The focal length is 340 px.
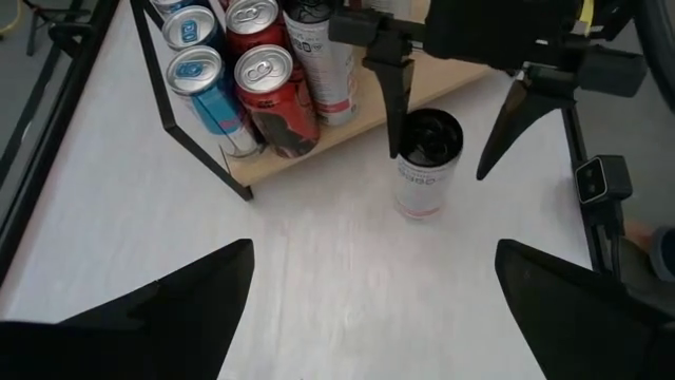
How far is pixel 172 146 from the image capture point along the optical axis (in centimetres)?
48.8

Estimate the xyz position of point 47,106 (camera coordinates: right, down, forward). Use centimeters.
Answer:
(-45.8, -13.6, 52.8)

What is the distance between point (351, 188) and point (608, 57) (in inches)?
11.53

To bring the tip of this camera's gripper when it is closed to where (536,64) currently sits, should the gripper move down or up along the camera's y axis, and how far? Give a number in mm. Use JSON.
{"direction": "up", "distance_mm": 95}

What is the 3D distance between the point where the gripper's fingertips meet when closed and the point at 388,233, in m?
0.304

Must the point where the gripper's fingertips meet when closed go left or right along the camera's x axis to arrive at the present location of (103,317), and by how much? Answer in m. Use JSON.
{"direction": "left", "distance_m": 0.051}

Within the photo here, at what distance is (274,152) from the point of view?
39.8 centimetres

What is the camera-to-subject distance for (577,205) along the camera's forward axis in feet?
1.304

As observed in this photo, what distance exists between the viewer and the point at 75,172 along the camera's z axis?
49.1cm

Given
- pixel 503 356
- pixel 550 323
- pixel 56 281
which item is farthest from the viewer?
pixel 56 281

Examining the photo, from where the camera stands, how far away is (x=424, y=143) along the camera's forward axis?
275 mm

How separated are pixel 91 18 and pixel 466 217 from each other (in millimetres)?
684

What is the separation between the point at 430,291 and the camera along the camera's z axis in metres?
0.380

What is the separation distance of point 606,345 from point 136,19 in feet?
1.380

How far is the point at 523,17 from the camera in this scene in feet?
0.546

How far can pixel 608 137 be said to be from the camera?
470 mm

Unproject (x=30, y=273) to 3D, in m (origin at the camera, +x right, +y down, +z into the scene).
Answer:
(-0.405, 0.105, 0.440)

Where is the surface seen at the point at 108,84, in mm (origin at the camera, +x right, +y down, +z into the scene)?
(-376, -175, 546)

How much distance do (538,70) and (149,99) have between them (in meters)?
0.530

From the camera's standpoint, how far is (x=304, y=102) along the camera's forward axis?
333mm

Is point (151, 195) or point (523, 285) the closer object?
point (523, 285)

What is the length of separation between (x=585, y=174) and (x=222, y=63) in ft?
1.313

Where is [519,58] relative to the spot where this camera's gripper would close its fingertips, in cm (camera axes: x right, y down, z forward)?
(8.8, -9.3, 7.7)

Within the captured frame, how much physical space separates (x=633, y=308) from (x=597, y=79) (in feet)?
0.564

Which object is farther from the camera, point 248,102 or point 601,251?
point 601,251

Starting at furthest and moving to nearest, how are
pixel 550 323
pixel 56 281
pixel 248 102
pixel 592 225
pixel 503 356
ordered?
pixel 56 281
pixel 592 225
pixel 503 356
pixel 248 102
pixel 550 323

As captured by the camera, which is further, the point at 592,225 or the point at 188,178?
the point at 188,178
